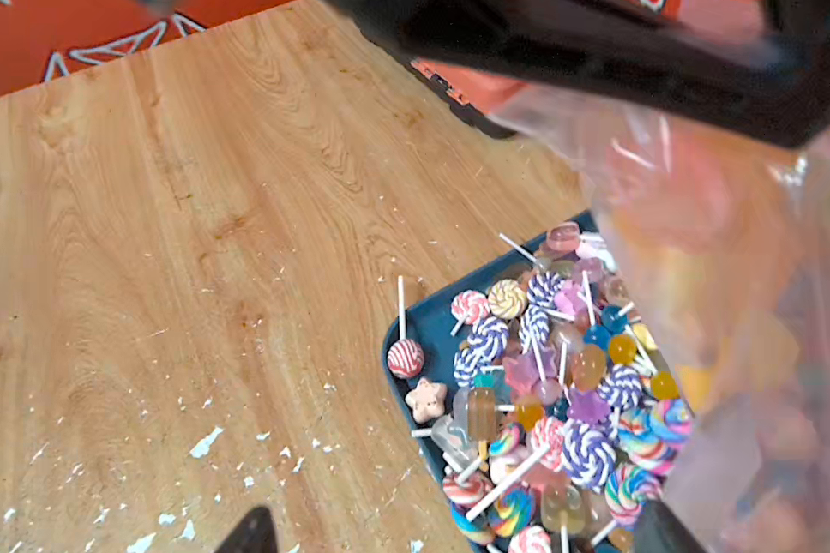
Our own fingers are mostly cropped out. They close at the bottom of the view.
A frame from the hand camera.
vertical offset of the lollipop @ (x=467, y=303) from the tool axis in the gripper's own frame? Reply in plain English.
For the arm to point straight at the lollipop @ (x=467, y=303), its up/down shift in the tool frame is 14 cm down.
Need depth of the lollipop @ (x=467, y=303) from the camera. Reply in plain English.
The lollipop @ (x=467, y=303) sits 38 cm from the camera.
